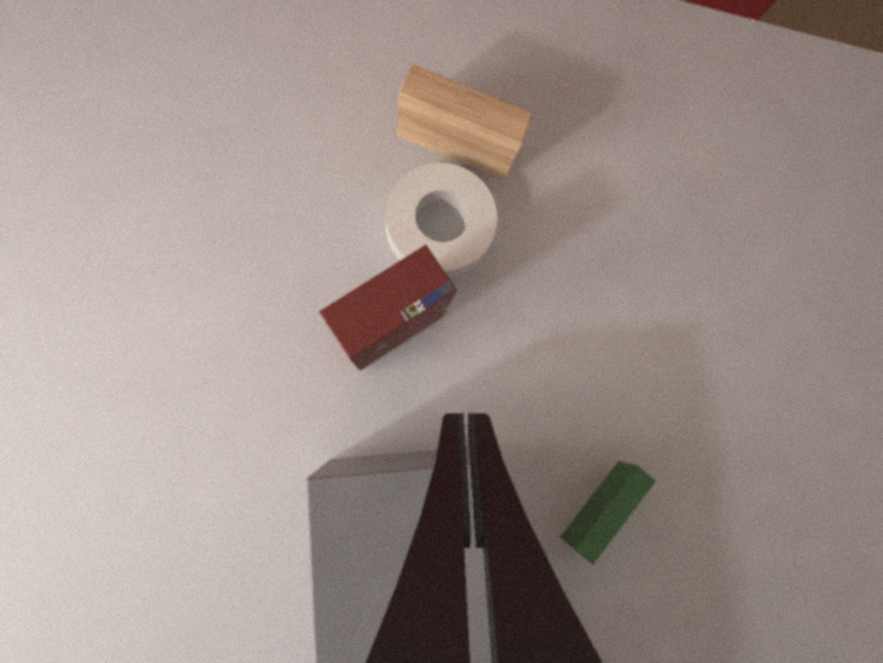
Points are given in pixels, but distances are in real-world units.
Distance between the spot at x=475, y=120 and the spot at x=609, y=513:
0.23 meters
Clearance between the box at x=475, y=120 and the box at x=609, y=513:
0.19 meters
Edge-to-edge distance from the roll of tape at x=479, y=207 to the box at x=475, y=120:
0.01 meters
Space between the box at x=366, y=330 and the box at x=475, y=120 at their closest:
0.08 meters
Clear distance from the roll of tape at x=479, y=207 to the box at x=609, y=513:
0.15 meters
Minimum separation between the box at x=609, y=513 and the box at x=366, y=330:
0.14 meters
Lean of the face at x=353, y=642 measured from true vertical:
90°
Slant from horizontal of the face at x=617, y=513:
0°
